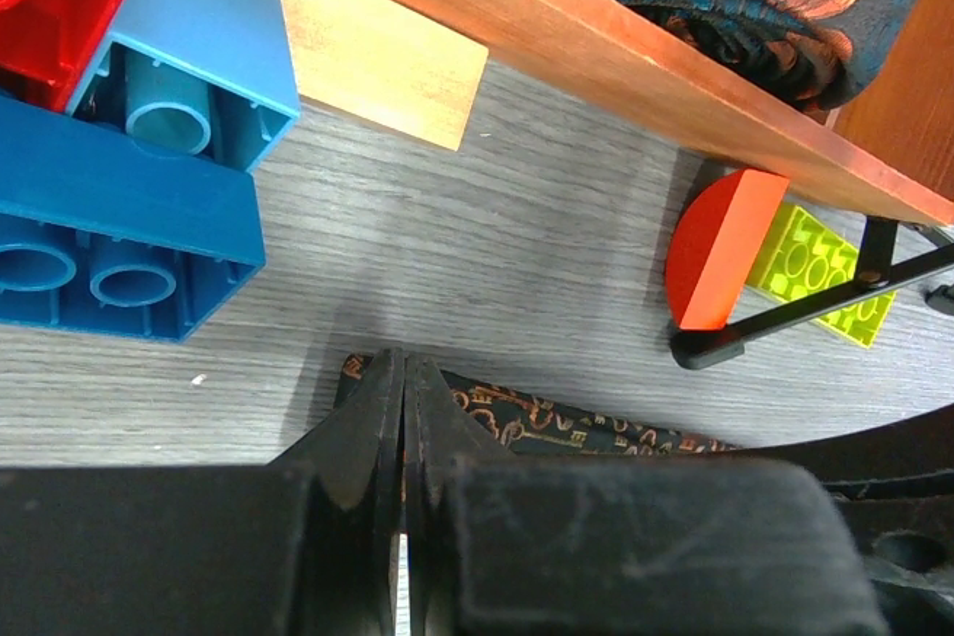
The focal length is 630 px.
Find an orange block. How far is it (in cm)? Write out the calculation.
Position in the image: (726, 220)
Edge pixels: (679, 325), (749, 169)
Size in pixels = sqrt((749 - 679)**2 + (325 - 169)**2) = 171 px
Physical size ~ 5.3 cm
Depth = focal length * physical size / size in pixels = 630 * 5.3 / 171 = 19.5 cm
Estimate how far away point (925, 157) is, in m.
0.206
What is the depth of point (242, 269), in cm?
10.6
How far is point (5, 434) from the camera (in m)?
0.132
